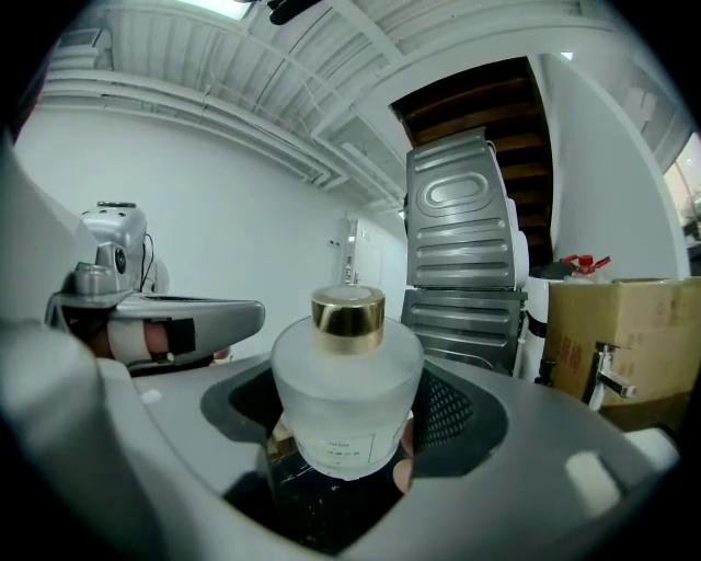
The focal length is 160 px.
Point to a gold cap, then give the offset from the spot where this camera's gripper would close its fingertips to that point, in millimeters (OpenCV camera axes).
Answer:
[347, 310], offset (5, -41, -49)

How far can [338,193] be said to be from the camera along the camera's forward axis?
240.5 cm

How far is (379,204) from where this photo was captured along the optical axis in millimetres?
2609

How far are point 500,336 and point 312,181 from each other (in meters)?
2.409

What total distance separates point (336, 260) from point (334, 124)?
1.642m

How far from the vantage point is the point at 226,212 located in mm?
1344

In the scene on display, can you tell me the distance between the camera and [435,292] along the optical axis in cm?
69.2

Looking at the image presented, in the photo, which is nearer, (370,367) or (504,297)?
(370,367)

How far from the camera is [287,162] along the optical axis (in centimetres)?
165.7

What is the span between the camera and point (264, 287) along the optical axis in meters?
1.632

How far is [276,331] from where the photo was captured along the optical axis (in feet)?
5.558

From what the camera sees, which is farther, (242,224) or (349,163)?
(349,163)

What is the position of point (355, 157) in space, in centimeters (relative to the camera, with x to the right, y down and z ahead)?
(3.5, -132.9, 163.9)

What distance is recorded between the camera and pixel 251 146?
1.319 meters

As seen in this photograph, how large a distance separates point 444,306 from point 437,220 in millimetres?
395

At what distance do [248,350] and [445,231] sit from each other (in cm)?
191.8

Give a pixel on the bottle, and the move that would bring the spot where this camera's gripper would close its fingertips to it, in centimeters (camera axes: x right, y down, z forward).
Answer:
(345,382), offset (0.4, -1.2, -4.9)

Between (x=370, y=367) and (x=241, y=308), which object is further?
(x=241, y=308)

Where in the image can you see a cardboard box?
[646,341]

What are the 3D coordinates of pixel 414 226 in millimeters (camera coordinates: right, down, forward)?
(316, -253, 800)
